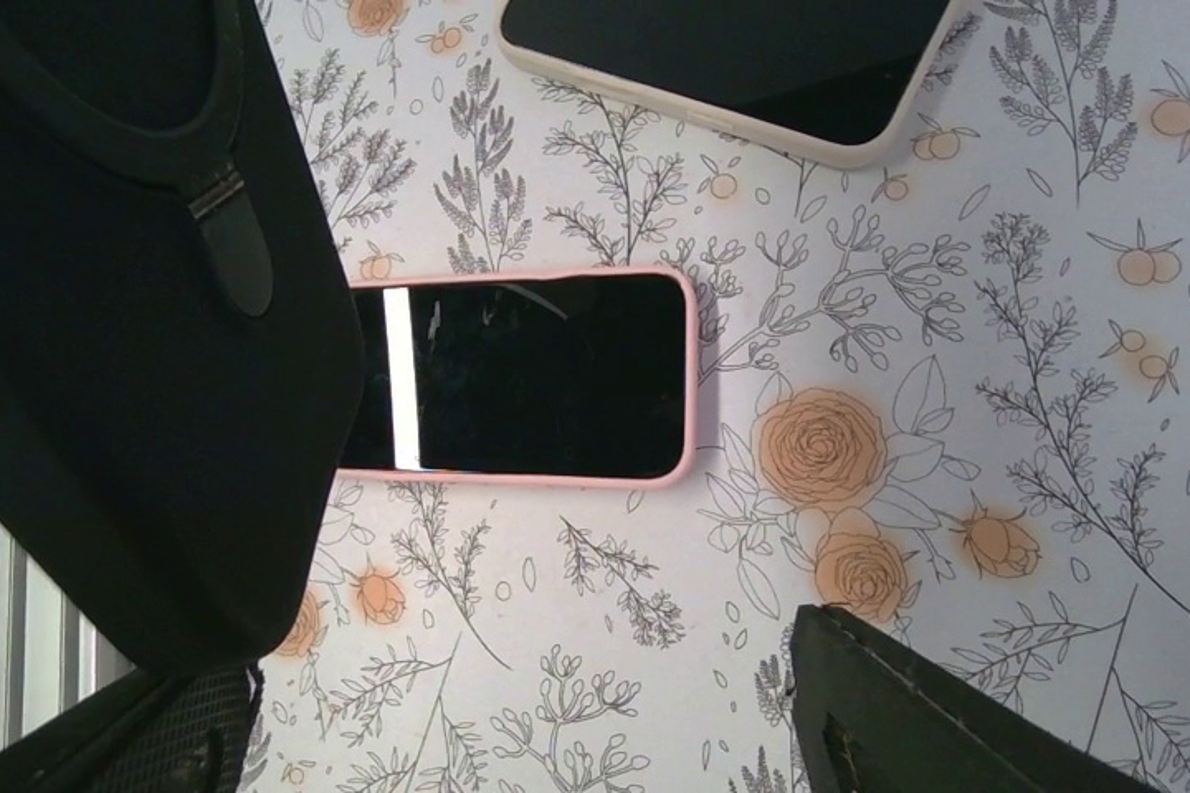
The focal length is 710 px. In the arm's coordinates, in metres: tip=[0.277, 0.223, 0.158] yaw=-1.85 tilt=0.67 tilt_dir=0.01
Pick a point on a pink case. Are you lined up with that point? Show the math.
Pink case: at (539, 377)
Where the gripper would land if lowered vertically: (637, 587)
Offset right in the image ≈ -0.030 m
Offset up in the image ≈ 0.072 m
Image right, in the arm's axes = (cos(yaw), sin(yaw)) = (cos(-1.85), sin(-1.85)) = (-0.276, -0.961)
Image up, in the arm's axes = (-sin(yaw), cos(yaw)) = (0.961, -0.276)
Move = offset right × image right + offset up × image up = -0.030 × (-0.276, -0.961) + 0.072 × (0.961, -0.276) = (0.077, 0.009) m
New position = tip + move = (0.277, 0.223) + (0.077, 0.009) = (0.354, 0.232) m
Distance to move = √(0.077² + 0.009²) = 0.078 m
Lined up (within 0.02 m)? 0.078 ≥ 0.02, so no
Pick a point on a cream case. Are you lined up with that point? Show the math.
Cream case: at (737, 66)
Where the gripper would land if lowered vertically: (637, 587)
Offset right in the image ≈ 0.044 m
Offset up in the image ≈ 0.175 m
Image right, in the arm's axes = (cos(yaw), sin(yaw)) = (cos(-1.85), sin(-1.85)) = (-0.276, -0.961)
Image up, in the arm's axes = (-sin(yaw), cos(yaw)) = (0.961, -0.276)
Move = offset right × image right + offset up × image up = 0.044 × (-0.276, -0.961) + 0.175 × (0.961, -0.276) = (0.156, -0.091) m
New position = tip + move = (0.277, 0.223) + (0.156, -0.091) = (0.433, 0.132) m
Distance to move = √(0.156² + (-0.091)²) = 0.181 m
Lined up (within 0.02 m)? 0.181 ≥ 0.02, so no
